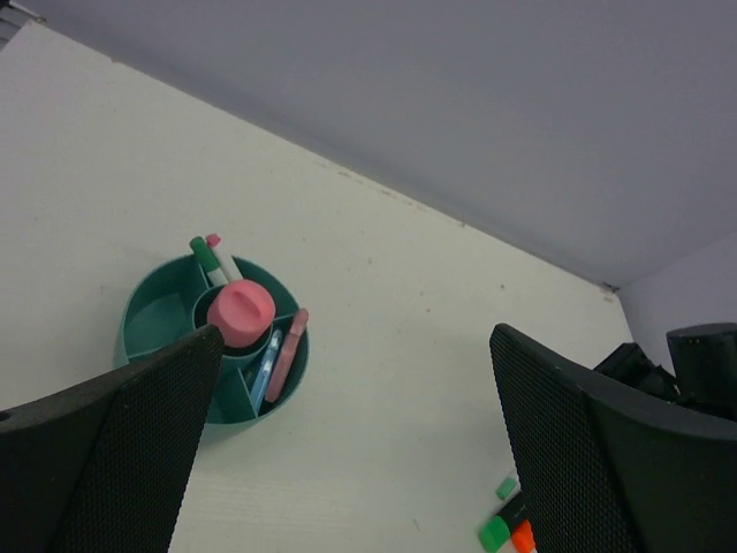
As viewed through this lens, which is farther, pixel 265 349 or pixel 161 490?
pixel 265 349

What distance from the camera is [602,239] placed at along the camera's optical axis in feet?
2.873

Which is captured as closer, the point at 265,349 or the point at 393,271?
the point at 265,349

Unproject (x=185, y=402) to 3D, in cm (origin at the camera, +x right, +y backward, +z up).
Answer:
(-5.2, -12.2, -3.4)

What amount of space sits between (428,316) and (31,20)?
600 millimetres

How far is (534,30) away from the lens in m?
0.547

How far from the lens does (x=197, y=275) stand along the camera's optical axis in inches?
15.09

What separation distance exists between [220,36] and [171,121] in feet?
0.406

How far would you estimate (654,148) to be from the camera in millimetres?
692

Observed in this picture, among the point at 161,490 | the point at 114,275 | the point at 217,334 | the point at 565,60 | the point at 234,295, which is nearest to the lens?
the point at 161,490

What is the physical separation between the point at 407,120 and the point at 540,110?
19.1 centimetres

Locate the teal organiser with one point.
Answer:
(144, 304)

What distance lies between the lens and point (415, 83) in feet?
1.995

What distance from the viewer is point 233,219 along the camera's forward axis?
53.2cm

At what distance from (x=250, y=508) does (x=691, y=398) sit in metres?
0.387

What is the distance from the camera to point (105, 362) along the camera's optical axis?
38.6 cm

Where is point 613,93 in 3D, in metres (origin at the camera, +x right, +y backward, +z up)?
(0.330, -0.617, 0.258)

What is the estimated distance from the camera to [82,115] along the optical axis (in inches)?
19.35
